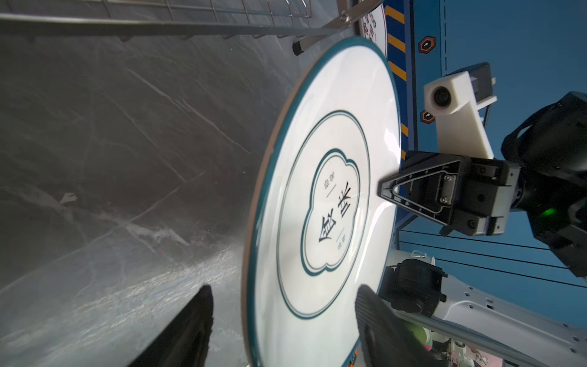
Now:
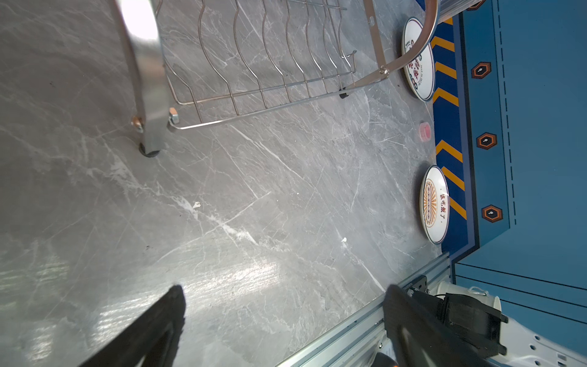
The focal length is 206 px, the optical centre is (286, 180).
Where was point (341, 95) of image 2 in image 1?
[295, 49]
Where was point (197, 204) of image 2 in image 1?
[70, 196]
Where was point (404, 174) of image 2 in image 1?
hidden
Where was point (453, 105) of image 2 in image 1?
[402, 79]
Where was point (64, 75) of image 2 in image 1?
out of view
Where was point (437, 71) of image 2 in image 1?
[389, 43]
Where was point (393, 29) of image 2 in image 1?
out of view
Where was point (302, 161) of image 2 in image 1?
[248, 131]
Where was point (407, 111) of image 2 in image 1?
hidden
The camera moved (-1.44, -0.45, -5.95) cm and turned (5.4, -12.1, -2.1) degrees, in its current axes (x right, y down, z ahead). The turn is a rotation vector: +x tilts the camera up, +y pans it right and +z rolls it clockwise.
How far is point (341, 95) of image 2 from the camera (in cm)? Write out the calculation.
Same point in image 1: (295, 49)
Lens distortion: small, but non-square pixels can throw off triangulation
Estimated depth ~ 36.2 cm
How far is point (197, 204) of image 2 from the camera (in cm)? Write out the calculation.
Same point in image 1: (70, 196)
Lens distortion: small
Without the rotation = (70, 196) rotated by (-5.4, 12.1, 2.1) degrees = (144, 205)
Disparity in x = 144 - 197 = -53 px
Pixels from centre = 144 - 286 = -142 px
Depth = (focal length * move right - pixels from centre * move ahead) / disparity = (206 * (-1.44) - (-142) * (-5.95)) / (-53) = (-296.64 - 844.9) / (-53) = -1141.54 / (-53) = 21.5 cm
